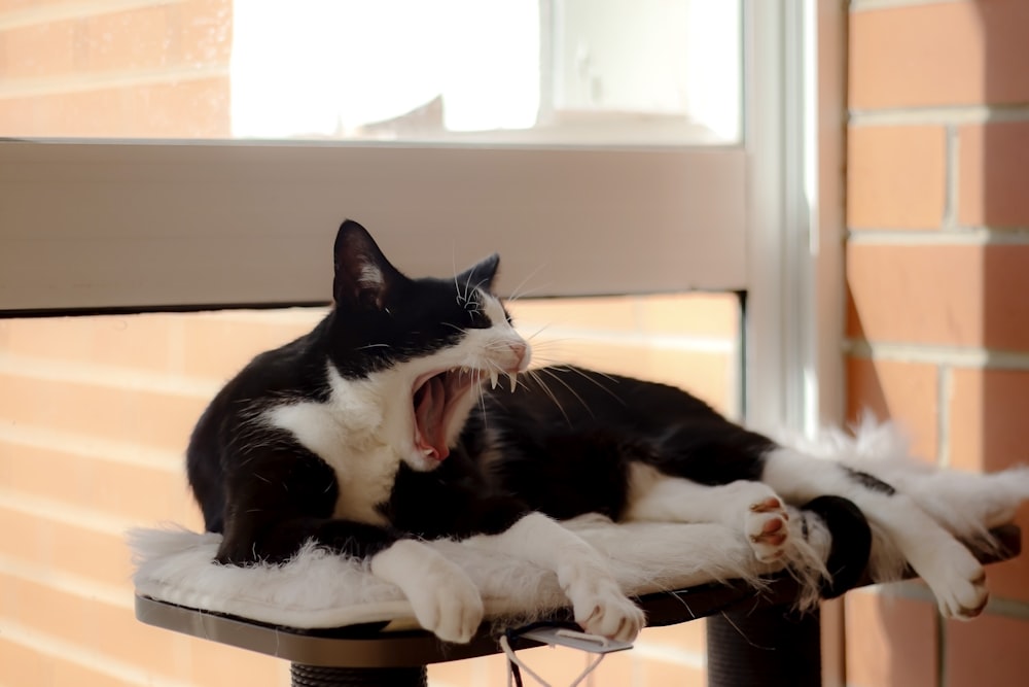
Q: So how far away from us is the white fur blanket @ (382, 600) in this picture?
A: 1.03 m.
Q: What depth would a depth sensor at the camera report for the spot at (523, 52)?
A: 1.48 m.
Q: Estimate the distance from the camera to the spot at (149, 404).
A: 1.36 m.
